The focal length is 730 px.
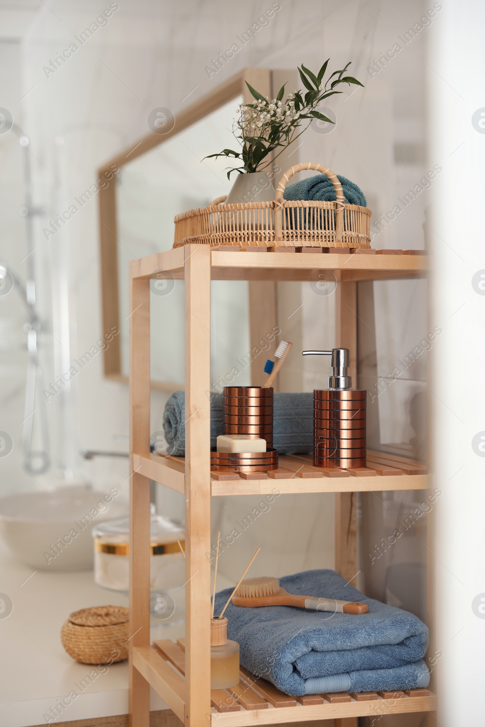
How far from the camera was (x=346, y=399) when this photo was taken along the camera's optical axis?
3.20ft

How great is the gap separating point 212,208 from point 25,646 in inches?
39.4

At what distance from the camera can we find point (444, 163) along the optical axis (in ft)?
2.86

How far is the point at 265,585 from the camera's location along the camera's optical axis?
1.15 metres

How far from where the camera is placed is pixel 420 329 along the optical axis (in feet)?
3.52

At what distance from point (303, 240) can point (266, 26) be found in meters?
0.84

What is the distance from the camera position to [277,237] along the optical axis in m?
0.94

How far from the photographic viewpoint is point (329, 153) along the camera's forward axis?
4.50 ft

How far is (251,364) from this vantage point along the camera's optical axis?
5.42 feet

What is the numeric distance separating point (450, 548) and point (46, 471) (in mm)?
1257

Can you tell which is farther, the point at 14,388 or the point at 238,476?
the point at 14,388

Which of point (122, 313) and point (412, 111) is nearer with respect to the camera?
point (412, 111)

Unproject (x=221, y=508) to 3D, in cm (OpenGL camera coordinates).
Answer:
(-5, -34, -170)

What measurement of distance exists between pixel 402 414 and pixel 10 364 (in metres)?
1.08

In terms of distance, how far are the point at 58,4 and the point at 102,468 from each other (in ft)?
3.71

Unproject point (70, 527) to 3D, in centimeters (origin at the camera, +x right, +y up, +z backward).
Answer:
(-40, -38, -171)

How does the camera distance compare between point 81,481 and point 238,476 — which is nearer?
point 238,476

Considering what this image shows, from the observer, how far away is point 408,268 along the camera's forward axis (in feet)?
3.19

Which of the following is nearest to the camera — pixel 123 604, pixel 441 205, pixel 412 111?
pixel 441 205

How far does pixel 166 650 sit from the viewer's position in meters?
1.14

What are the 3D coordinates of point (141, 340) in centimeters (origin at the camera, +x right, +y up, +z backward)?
(-17, 4, -121)

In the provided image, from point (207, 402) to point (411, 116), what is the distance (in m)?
0.55

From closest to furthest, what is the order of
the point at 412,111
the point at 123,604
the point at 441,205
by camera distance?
the point at 441,205 → the point at 412,111 → the point at 123,604
